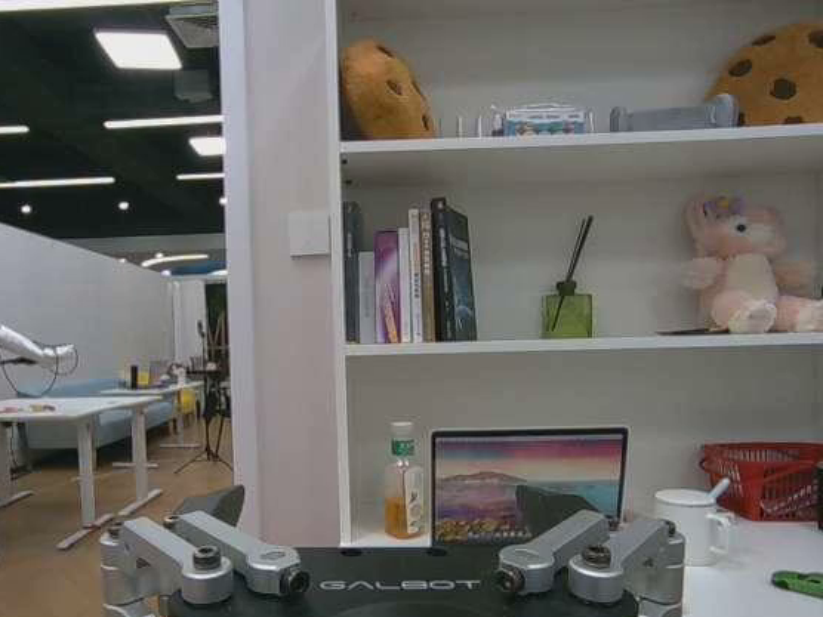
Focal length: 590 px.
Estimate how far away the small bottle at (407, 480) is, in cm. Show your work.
Actual span ≈ 6.4 cm
Edge pixels: (385, 480), (422, 480)
Apparent span = 422 - 385 = 37 px
Distance from the camera = focal length · actual span / apparent span = 590 · 6.4 / 37 = 102.1 cm
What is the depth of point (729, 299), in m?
1.030
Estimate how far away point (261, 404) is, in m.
1.252
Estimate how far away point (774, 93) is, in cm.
106.4
